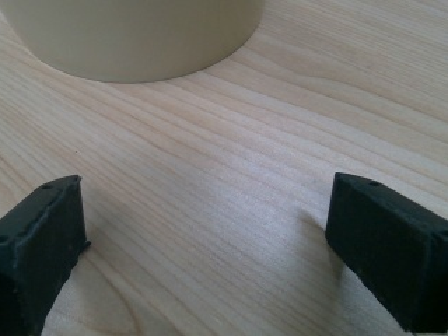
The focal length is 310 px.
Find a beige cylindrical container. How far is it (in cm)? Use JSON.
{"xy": [128, 41], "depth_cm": 11.5}
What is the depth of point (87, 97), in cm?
13.1
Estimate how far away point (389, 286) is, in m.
0.068
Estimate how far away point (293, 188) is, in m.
0.110
